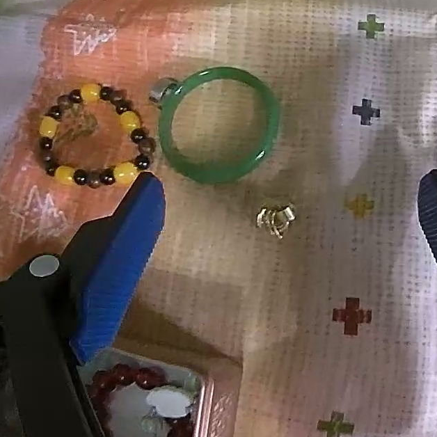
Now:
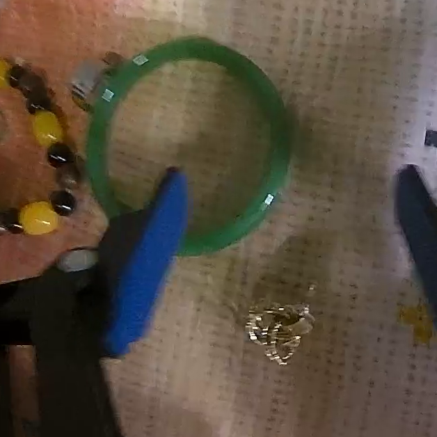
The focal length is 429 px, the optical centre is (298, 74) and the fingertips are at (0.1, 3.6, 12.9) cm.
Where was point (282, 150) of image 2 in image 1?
[273, 123]
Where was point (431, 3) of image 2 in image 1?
[354, 40]
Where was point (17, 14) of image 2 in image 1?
[104, 55]
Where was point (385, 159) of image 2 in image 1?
[330, 120]
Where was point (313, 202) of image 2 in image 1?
[292, 149]
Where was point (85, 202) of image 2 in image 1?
[156, 161]
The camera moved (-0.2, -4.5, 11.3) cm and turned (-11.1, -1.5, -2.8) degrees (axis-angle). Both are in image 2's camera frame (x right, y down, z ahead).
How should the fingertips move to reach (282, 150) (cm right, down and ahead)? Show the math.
Same point in image 1: (273, 123)
Lens distortion: small
Without the rotation = (273, 123) rotated by (11.1, 1.5, 2.8) degrees = (284, 39)
Disparity in y = 39 − 150 = -111 px
Pixels from centre = 39 − 74 = -35 px
Depth = (focal length × move down − pixels from centre × move ahead) / disparity = (429 × (-4.5) − (-35) × 11.3) / (-111) = (-1930.5 − (-395.5)) / (-111) = -1535 / (-111) = 13.8 cm
Right of the camera = (x − centre x) × depth / focal length = (282 − 298) × 13.8 / 429 = -0.5 cm
Down from the camera = (y − centre y) × depth / focal length = (150 − 74) × 13.8 / 429 = 2.4 cm
Offset = (right, down, depth) − fingertips = (-0.5, 2.4, 13.8) − (0.1, 3.6, 12.9) = (-0.6, -1.2, 0.9) cm
Would closing now pinch that exact spot? maybe
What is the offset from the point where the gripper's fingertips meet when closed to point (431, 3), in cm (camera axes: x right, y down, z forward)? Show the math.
Same point in image 1: (354, 40)
Lens distortion: small
Without the rotation = (354, 40) rotated by (11.1, 1.5, 2.8) degrees = (371, -43)
Disparity in x = 371 − 431 = -60 px
Pixels from centre = 371 − 298 = 73 px
Depth = (focal length × move right − pixels from centre × move ahead) / disparity = (429 × (-0.2) − 73 × 11.3) / (-60) = (-85.8 − 824.9) / (-60) = -910.7 / (-60) = 15.2 cm
Right of the camera ≈ 4.9 cm
Down from the camera ≈ -2.6 cm
Offset = (right, down, depth) − fingertips = (4.9, -2.6, 15.2) − (0.1, 3.6, 12.9) = (4.8, -6.2, 2.3) cm
Would closing now pinch that exact spot? no
